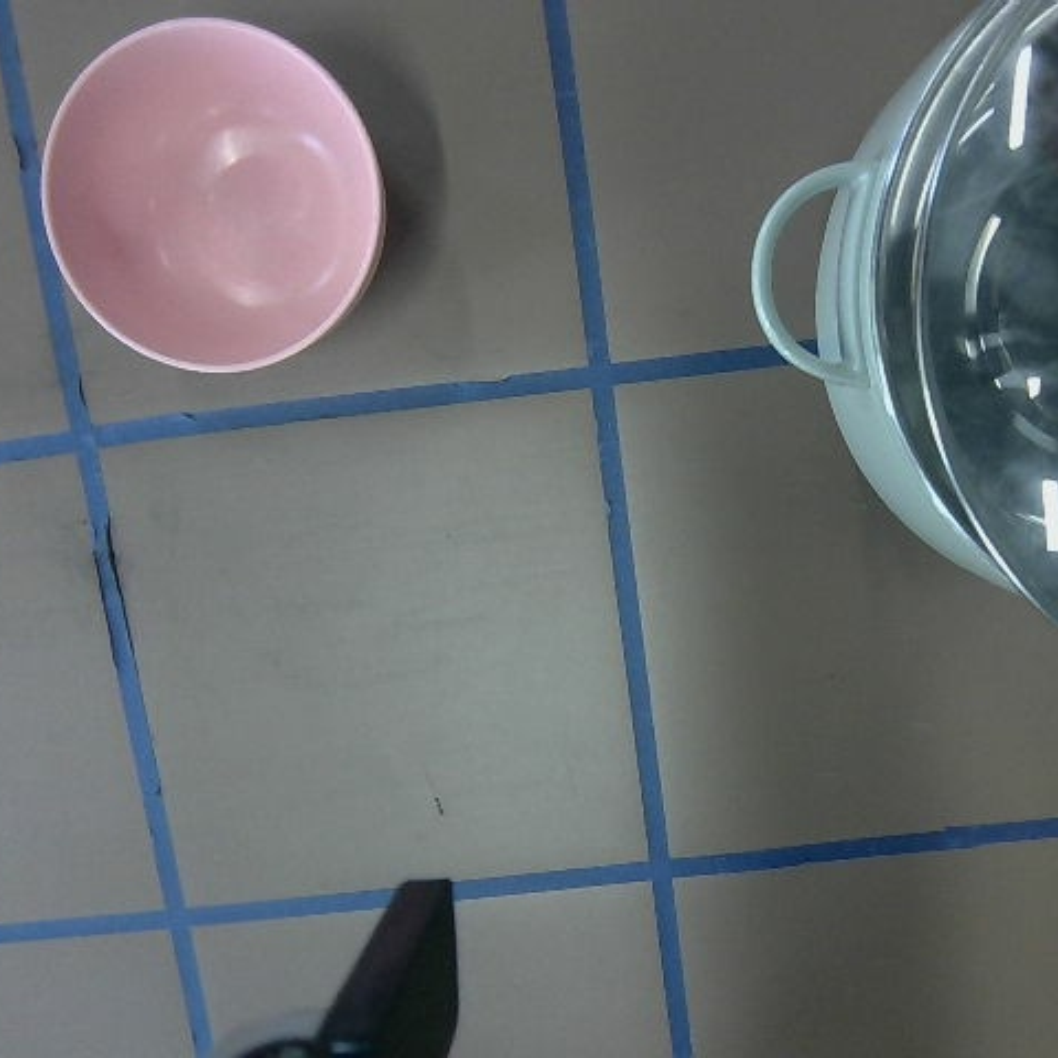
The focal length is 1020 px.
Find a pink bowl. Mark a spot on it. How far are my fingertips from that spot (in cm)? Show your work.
Where the fingertips would meet: at (756, 898), depth ≈ 16.0 cm
Pink bowl: at (214, 186), depth ≈ 43.6 cm
Ahead = object depth − fingertip depth = 43.6 − 16.0 = 27.6 cm
Right of the fingertips ≈ -21.2 cm
Down from the fingertips ≈ -20.5 cm
Straight-line distance = √(ahead² + right² + down²) = √(27.6² + (-21.2)² + (-20.5)²) = 40.4 cm
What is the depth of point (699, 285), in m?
0.45
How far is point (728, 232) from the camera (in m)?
0.45
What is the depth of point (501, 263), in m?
0.45
